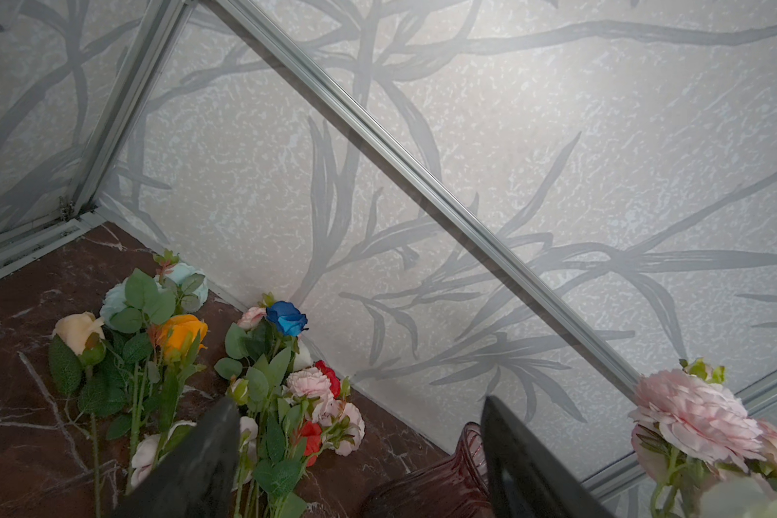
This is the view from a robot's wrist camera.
Q1. Q: in the gripper's frame, how should the end effector translate to align with the dark maroon vase in m? Round it.
A1. right by 0.11; down by 0.38

Q2. Please tell me the depth of the dark maroon vase as seen from the camera. Use m. Round it. Digits only.
A2. 0.42

